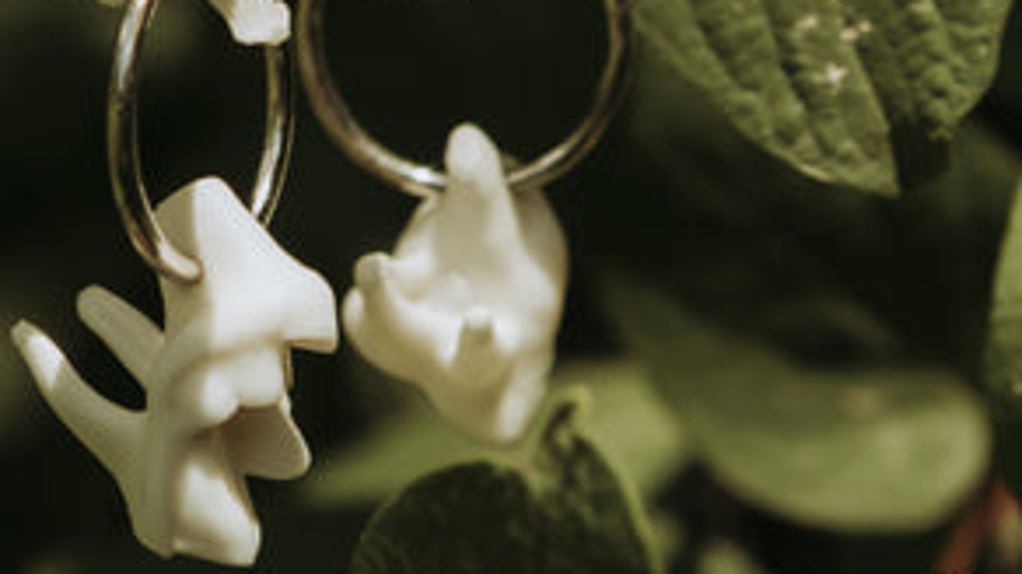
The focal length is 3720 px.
- Work out which of pixel (x=845, y=302) and pixel (x=936, y=33) is closer to the camera.
- pixel (x=936, y=33)
- If I'm looking through this camera, how far away is the bone pendant @ (x=197, y=379) in centimetres?
- 21.4 cm
- Taking pixel (x=201, y=379) as the closer one, how much farther is pixel (x=904, y=348) in centimetres?
- 7.5 cm
- how far the bone pendant @ (x=197, y=379) from pixel (x=845, y=302)
Use centimetres.
- 8.9 cm
- Let me check the distance from pixel (x=936, y=33) to pixel (x=904, y=348). Use centimetres.
- 6.5 cm
